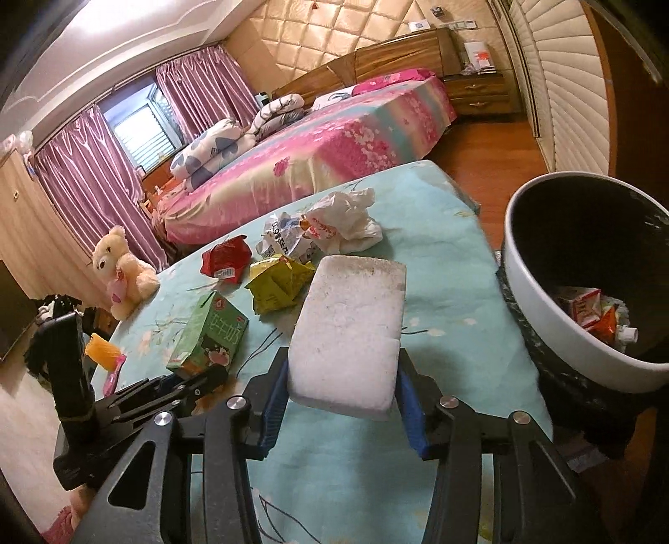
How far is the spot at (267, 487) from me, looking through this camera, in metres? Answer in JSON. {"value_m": 0.13}
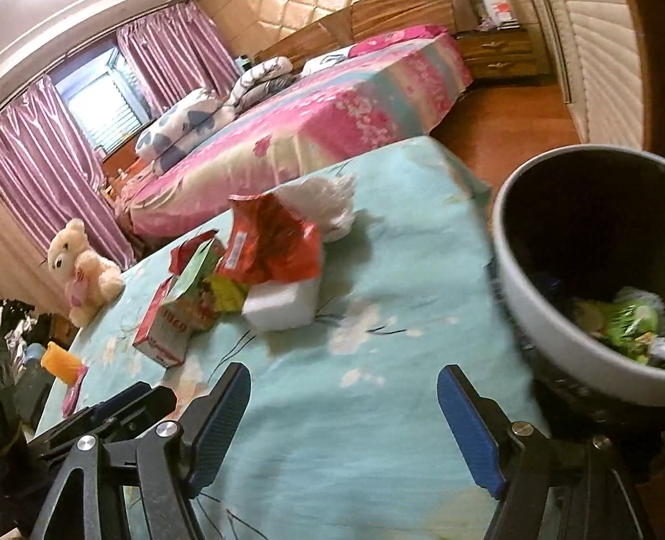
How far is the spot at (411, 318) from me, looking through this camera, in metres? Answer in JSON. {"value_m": 0.18}
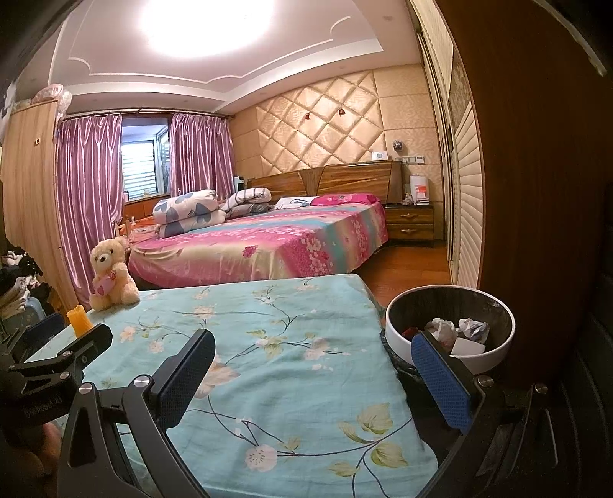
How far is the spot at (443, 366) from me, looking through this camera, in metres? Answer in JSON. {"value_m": 0.07}
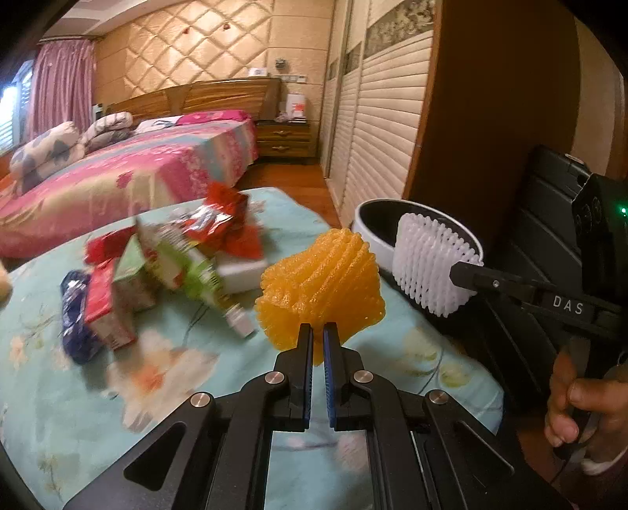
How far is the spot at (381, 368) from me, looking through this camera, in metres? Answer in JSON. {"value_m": 0.17}
